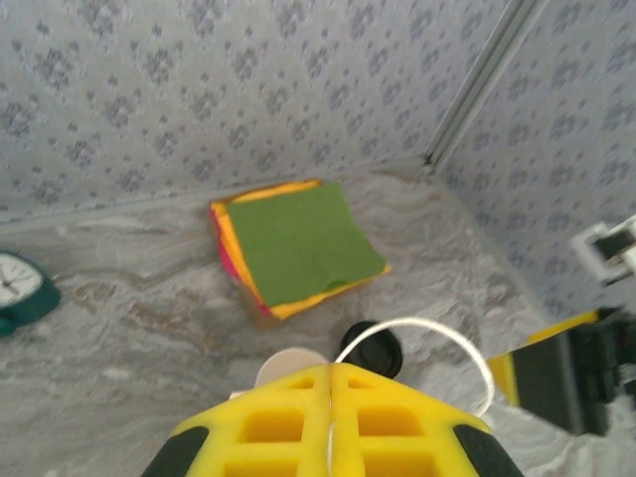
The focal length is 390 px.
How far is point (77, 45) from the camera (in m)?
0.441
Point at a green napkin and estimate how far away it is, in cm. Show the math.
Pixel: (303, 245)
Endpoints: (244, 258), (353, 222)
Size in the image = sqrt((353 - 244)^2 + (258 - 222)^2) = 115 px
Physical size ≈ 18.8 cm
Depth = focal length * physical size / size in the image = 390 * 18.8 / 115 = 63.8 cm
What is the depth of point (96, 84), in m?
0.484
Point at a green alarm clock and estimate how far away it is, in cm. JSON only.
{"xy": [30, 295], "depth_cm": 46.1}
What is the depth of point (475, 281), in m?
0.716
